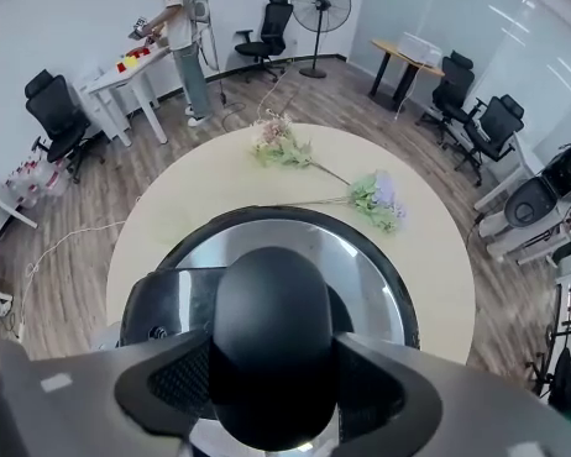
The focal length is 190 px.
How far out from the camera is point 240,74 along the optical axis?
2.362 metres

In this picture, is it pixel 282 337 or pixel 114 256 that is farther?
pixel 114 256

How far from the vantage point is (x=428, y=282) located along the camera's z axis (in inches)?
15.35

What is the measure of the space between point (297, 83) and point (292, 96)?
456mm

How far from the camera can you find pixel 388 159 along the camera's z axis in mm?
574

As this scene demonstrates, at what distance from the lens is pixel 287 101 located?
6.622ft

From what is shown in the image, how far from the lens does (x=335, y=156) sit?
1.833 feet

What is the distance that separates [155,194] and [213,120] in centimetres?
176.2

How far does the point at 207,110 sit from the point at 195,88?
27.5 cm

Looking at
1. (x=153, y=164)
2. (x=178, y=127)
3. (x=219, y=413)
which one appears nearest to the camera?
(x=219, y=413)

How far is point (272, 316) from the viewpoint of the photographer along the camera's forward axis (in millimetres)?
90

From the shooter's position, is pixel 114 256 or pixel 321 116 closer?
pixel 114 256

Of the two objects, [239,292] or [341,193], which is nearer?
[239,292]

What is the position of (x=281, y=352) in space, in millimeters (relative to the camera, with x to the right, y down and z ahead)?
(-2, 64, 84)

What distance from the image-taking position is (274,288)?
9.5 cm

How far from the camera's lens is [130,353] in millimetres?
53

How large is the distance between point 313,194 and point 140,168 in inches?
72.01

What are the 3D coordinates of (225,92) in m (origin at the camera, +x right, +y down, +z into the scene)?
(-0.754, -1.794, 2.093)

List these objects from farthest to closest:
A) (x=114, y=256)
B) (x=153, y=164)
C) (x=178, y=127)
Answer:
(x=178, y=127)
(x=153, y=164)
(x=114, y=256)

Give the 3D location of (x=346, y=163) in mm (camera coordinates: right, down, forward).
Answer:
(186, -199, 547)

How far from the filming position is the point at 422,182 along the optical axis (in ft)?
1.784

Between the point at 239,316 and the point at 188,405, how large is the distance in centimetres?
5.8

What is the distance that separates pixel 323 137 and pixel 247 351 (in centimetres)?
65.1
